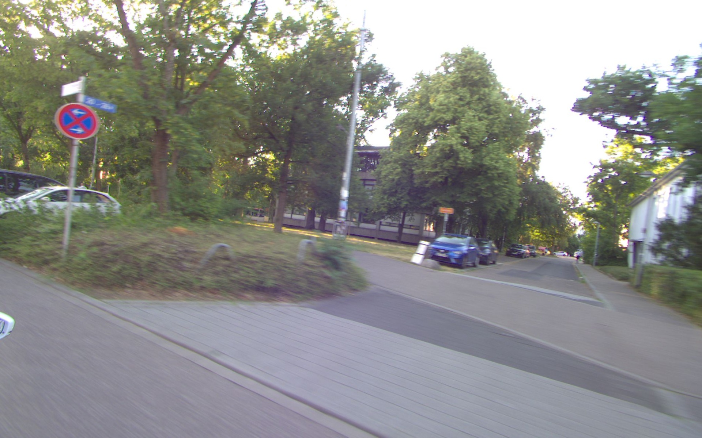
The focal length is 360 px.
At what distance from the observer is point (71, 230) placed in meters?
7.07

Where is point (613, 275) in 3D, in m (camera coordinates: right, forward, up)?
(15.70, 21.74, -2.70)

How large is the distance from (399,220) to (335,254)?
34.5 meters

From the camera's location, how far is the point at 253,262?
634 cm

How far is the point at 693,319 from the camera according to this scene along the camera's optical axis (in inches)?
341

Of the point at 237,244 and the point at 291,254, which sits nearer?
the point at 291,254

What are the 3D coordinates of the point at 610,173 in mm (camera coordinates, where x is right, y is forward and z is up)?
(28110, 39408, 5773)

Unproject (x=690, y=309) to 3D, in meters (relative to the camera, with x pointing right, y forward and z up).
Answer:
(8.44, 9.00, -1.93)

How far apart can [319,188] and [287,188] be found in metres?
2.29

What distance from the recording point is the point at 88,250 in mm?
6168

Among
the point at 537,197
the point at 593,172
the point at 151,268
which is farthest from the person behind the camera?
the point at 593,172

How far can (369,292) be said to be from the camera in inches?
290

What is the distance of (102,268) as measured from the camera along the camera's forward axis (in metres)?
5.90

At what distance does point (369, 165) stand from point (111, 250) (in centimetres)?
4738

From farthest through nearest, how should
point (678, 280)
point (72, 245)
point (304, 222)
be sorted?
point (304, 222), point (678, 280), point (72, 245)

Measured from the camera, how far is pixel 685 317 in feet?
29.1

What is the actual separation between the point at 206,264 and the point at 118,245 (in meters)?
1.50

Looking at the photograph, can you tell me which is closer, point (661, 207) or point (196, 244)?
point (196, 244)

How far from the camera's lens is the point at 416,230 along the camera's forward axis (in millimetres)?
45378

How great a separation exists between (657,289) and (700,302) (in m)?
4.49

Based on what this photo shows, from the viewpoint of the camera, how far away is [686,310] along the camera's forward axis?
30.3 feet

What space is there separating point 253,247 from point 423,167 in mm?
22202

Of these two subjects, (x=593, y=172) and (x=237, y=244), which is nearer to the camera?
(x=237, y=244)
